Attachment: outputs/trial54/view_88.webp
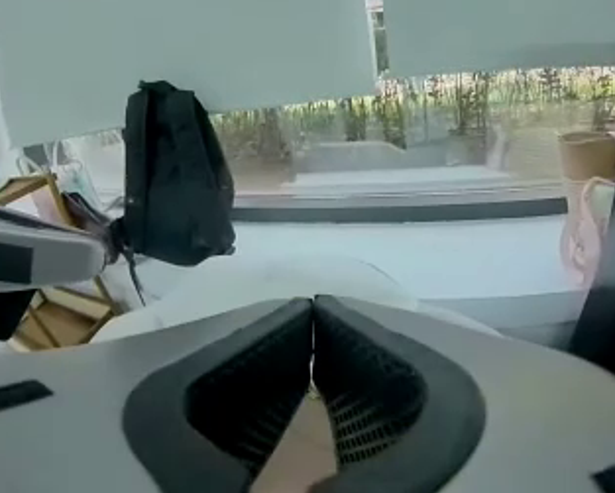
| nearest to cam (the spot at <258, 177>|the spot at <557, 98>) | The spot at <557, 98>. |
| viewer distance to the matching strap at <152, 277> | 85.8 centimeters. |
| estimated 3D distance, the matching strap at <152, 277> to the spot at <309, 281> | 56.8 centimeters. |
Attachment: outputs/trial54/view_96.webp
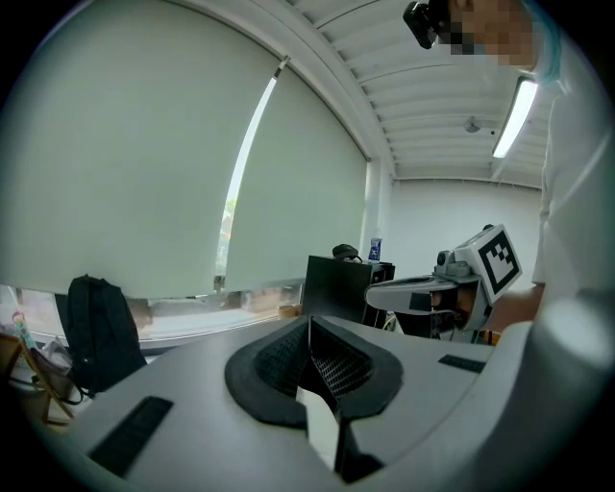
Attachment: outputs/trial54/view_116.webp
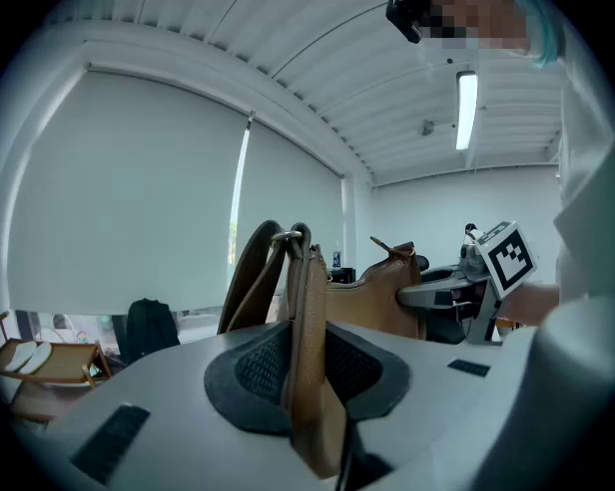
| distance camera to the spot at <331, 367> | 8.1 centimeters. |
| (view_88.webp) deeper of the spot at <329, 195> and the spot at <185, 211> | The spot at <329, 195>. |
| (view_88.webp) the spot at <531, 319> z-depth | 54.3 centimeters. |
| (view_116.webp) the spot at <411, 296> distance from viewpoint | 16.0 centimeters. |
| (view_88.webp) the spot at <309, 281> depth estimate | 52.7 centimeters. |
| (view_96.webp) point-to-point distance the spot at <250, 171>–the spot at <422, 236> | 322.8 centimeters. |
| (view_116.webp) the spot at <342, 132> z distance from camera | 198.9 centimeters. |
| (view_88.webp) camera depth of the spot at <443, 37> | 46.7 centimeters. |
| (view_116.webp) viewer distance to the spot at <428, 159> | 232.0 centimeters. |
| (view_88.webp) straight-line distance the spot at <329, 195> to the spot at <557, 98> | 85.1 centimeters. |
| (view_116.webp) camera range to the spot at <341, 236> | 249.5 centimeters. |
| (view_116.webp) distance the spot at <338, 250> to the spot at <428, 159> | 298.8 centimeters. |
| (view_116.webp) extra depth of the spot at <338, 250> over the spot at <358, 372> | 120.2 centimeters. |
